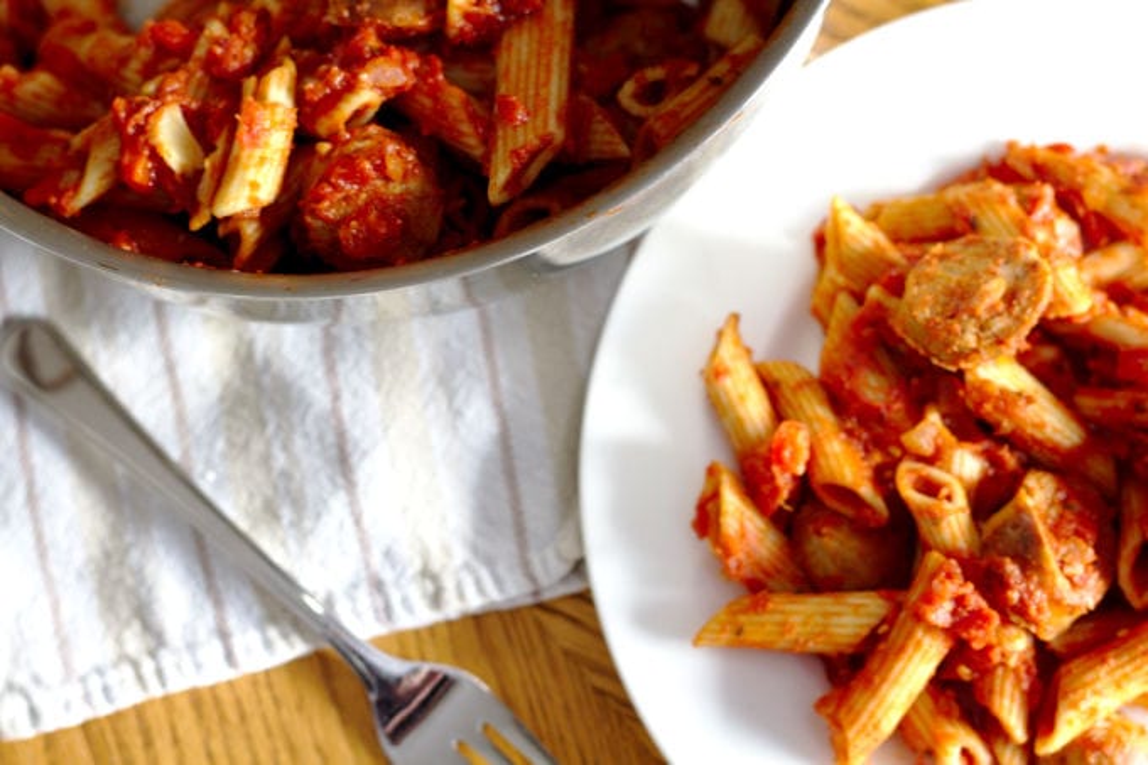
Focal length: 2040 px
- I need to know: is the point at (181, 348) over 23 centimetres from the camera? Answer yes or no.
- Yes.
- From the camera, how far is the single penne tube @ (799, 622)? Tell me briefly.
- Close to 46.2 centimetres.
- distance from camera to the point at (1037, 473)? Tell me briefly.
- Around 47.1 centimetres.
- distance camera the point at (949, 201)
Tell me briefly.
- Maybe 48.9 centimetres.
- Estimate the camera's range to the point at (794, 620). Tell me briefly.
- Roughly 46.2 centimetres.
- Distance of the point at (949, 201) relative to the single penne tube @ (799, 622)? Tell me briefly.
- It comes to 10.9 centimetres.
